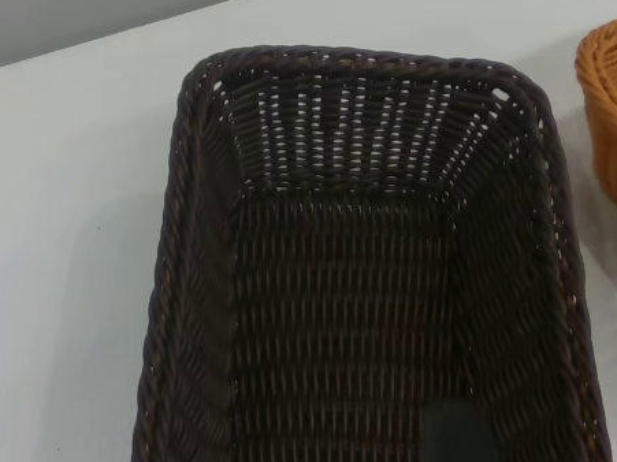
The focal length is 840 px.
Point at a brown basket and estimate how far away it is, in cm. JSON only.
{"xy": [370, 259], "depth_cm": 52.4}
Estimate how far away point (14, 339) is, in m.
0.505
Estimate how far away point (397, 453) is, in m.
0.462
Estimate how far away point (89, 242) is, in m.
0.539
